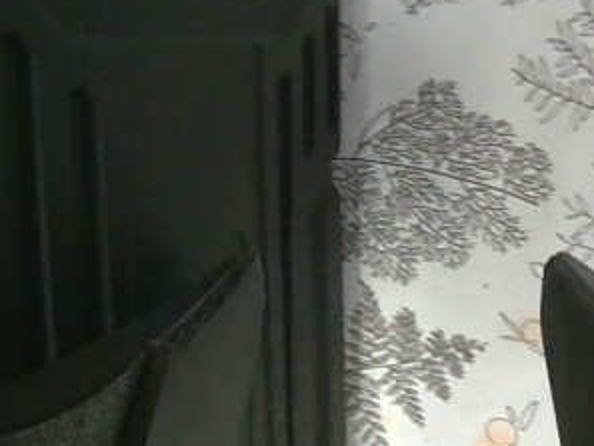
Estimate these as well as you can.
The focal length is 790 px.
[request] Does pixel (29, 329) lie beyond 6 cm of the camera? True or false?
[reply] true
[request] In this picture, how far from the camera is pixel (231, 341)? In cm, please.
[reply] 13.2 cm
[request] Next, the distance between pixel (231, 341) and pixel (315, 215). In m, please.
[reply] 0.076 m
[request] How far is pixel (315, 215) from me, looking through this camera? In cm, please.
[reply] 20.4 cm
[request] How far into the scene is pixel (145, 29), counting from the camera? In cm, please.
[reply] 13.3 cm
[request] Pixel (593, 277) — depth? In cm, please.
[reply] 12.3 cm
